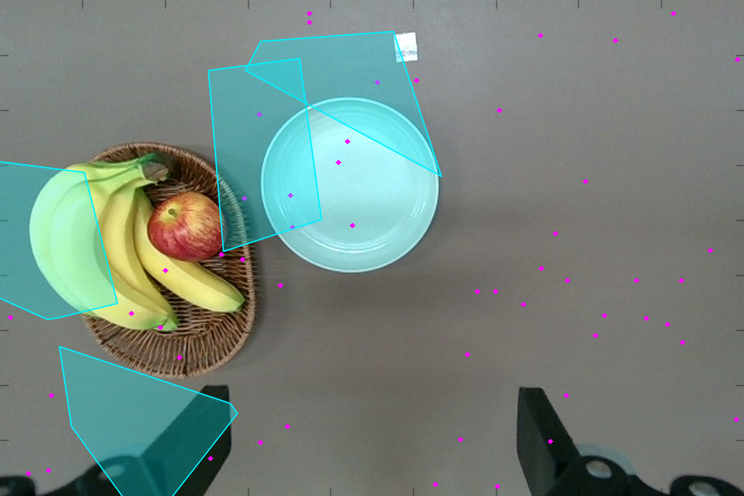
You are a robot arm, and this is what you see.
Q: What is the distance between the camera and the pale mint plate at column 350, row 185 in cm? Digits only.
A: 56.5
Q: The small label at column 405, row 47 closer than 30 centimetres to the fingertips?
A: No.
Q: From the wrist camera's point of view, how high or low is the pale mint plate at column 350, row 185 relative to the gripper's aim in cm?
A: up by 6.0
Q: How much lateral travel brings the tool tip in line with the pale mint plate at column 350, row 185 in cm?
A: left by 5.5
